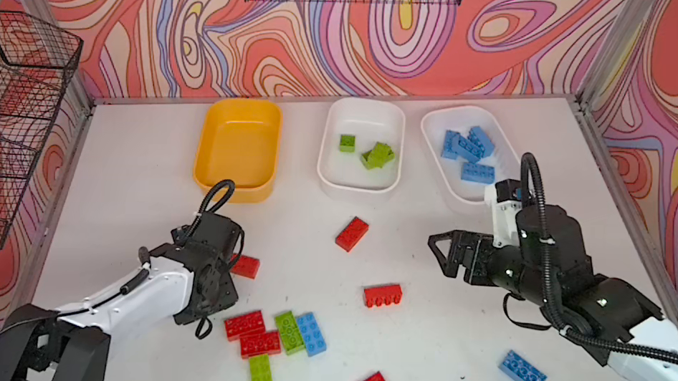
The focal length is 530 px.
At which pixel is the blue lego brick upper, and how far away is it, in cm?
(454, 145), 111.4 cm
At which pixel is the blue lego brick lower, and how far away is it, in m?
(474, 149), 1.116 m
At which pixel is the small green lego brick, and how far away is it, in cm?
(382, 154), 108.9 cm
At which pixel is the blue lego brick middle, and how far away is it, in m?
(475, 173), 1.085 m
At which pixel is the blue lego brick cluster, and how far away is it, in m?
(310, 326), 0.875 m
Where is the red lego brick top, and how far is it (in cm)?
(348, 239), 99.0 cm
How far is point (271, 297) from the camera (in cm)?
92.8
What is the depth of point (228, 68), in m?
1.22
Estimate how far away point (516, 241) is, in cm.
72.5
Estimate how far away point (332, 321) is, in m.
0.90
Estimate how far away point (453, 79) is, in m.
1.26
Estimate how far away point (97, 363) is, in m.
0.45
